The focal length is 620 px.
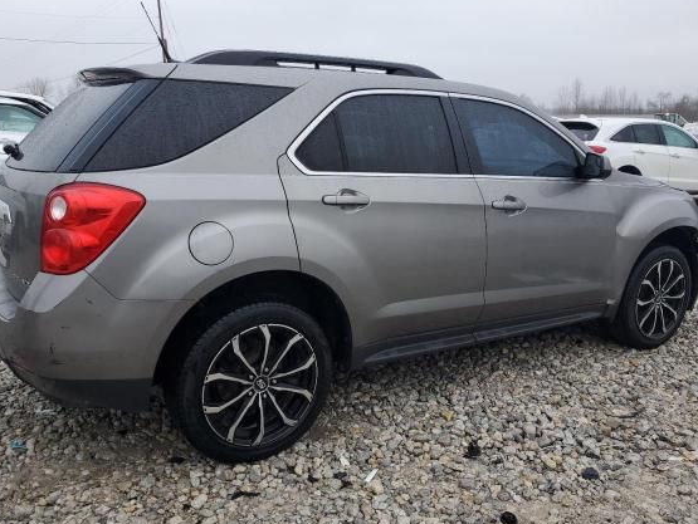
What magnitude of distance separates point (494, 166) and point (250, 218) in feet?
4.99

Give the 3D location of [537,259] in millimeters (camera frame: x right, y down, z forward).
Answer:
(1065, -14, 3520)

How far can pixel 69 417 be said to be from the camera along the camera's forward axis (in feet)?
10.4

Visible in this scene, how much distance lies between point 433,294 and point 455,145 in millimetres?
807

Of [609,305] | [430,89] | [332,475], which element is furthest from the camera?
[609,305]

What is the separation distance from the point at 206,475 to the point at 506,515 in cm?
129

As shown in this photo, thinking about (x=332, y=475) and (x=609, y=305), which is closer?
(x=332, y=475)

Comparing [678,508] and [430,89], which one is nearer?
[678,508]

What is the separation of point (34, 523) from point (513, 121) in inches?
122

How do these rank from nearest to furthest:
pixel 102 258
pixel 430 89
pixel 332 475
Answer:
pixel 102 258 < pixel 332 475 < pixel 430 89

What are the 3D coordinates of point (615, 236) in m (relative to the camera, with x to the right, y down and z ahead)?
(1.65, -0.16, 3.88)

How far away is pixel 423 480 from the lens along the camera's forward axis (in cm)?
275

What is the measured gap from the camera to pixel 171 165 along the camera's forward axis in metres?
2.48

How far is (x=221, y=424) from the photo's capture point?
2.69 metres

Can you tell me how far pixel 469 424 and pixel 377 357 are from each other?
62 centimetres

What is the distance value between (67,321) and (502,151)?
2409 millimetres

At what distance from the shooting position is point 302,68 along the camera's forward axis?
2.97 m

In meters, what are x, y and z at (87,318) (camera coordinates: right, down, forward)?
(-0.99, 0.21, 2.33)

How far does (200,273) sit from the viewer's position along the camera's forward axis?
2448mm

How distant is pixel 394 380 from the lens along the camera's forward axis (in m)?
3.73

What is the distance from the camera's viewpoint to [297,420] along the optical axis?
2877 mm

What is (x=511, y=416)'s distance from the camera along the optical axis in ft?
10.9

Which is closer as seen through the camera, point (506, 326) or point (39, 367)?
point (39, 367)
